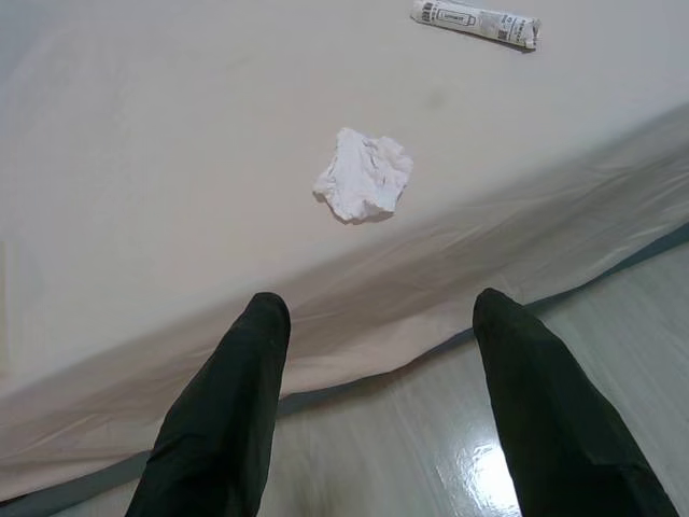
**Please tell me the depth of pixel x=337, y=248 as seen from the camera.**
37.2 cm

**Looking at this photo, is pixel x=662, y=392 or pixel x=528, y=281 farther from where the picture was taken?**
Pixel x=662, y=392

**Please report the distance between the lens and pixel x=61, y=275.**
40.1 cm

